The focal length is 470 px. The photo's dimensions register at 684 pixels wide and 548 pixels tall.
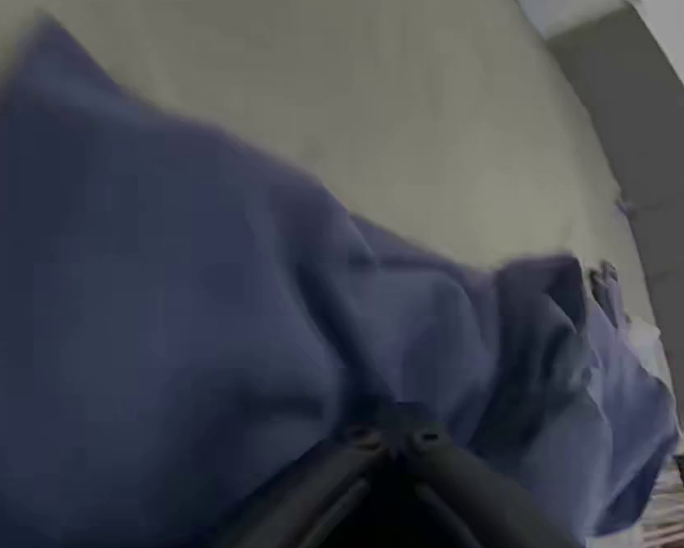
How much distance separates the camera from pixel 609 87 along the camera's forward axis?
0.98 metres

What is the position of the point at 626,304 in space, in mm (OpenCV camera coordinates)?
(457, 62, 663)

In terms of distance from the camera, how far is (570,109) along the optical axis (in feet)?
2.74

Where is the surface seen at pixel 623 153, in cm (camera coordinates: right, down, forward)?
(64.7, -26.6, 91.3)

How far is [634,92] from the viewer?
0.93 meters

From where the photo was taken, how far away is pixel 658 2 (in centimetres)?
104.9

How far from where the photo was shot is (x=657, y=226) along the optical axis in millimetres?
825

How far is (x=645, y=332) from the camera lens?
69.6cm

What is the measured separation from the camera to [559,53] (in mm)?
1099

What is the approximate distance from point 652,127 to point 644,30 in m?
0.34

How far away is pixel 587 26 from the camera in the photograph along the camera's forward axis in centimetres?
106.7

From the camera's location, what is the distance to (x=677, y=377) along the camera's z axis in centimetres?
72.7

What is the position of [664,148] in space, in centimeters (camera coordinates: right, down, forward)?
(72.9, -26.9, 85.5)
